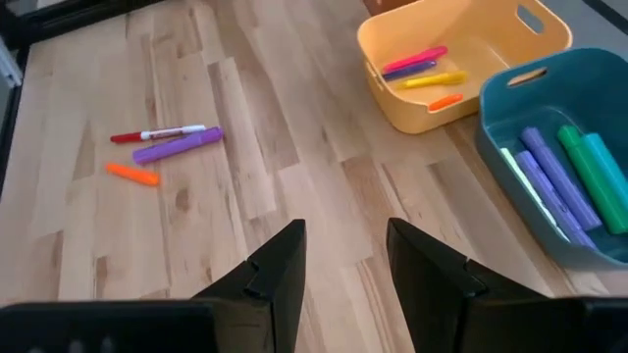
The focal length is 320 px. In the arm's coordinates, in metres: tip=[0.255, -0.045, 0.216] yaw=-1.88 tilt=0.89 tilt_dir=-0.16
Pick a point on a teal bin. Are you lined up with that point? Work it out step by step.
Teal bin: pixel (565, 88)
Going straight down, the gripper lands at: (372, 313)
Error right in the image ≈ 0.234 m
Error up in the image ≈ 0.222 m
Image right, in the arm's axes = (cos(yaw), sin(yaw)) = (cos(-1.88), sin(-1.88)) = (-0.304, -0.953)
Image up, in the arm's axes = (-sin(yaw), cos(yaw)) = (0.953, -0.304)
Move = error right × image right + error up × image up = 0.234 × (-0.304, -0.953) + 0.222 × (0.953, -0.304) = (0.140, -0.290) m
Goal = tip + move = (0.255, -0.045) + (0.140, -0.290) = (0.395, -0.335) m
Length of the move = √(0.140² + (-0.290)²) = 0.322 m
Lined up (within 0.02 m)? 0.322 ≥ 0.02, so no
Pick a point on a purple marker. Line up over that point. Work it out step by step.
Purple marker: pixel (160, 151)
Going straight down, the gripper lands at: (372, 313)
Error right in the image ≈ -0.257 m
Error up in the image ≈ 0.197 m
Image right, in the arm's axes = (cos(yaw), sin(yaw)) = (cos(-1.88), sin(-1.88)) = (-0.304, -0.953)
Image up, in the arm's axes = (-sin(yaw), cos(yaw)) = (0.953, -0.304)
Move = error right × image right + error up × image up = -0.257 × (-0.304, -0.953) + 0.197 × (0.953, -0.304) = (0.266, 0.185) m
Goal = tip + move = (0.255, -0.045) + (0.266, 0.185) = (0.521, 0.140) m
Length of the move = √(0.266² + 0.185²) = 0.324 m
Lined up before the move (within 0.02 m)? 0.324 ≥ 0.02, so no
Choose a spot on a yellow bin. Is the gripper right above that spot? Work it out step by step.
Yellow bin: pixel (487, 35)
Going straight down, the gripper lands at: (372, 313)
Error right in the image ≈ 0.184 m
Error up in the image ≈ 0.341 m
Image right, in the arm's axes = (cos(yaw), sin(yaw)) = (cos(-1.88), sin(-1.88)) = (-0.304, -0.953)
Image up, in the arm's axes = (-sin(yaw), cos(yaw)) = (0.953, -0.304)
Move = error right × image right + error up × image up = 0.184 × (-0.304, -0.953) + 0.341 × (0.953, -0.304) = (0.269, -0.279) m
Goal = tip + move = (0.255, -0.045) + (0.269, -0.279) = (0.524, -0.324) m
Length of the move = √(0.269² + (-0.279)²) = 0.388 m
Lined up (within 0.02 m)? 0.388 ≥ 0.02, so no
